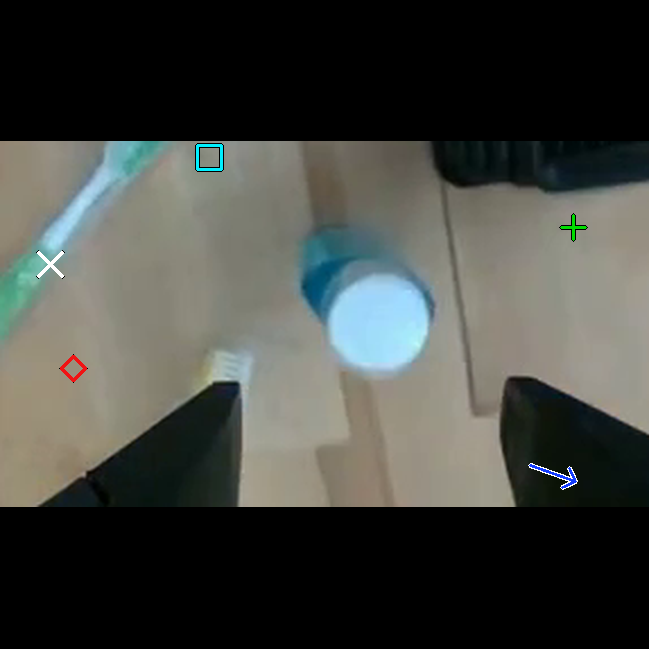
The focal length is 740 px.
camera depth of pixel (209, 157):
0.244 m
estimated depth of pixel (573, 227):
0.251 m
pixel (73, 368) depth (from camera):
0.259 m
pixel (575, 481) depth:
0.086 m
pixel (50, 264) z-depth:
0.250 m
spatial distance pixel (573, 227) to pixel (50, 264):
0.178 m
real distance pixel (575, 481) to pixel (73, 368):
0.209 m
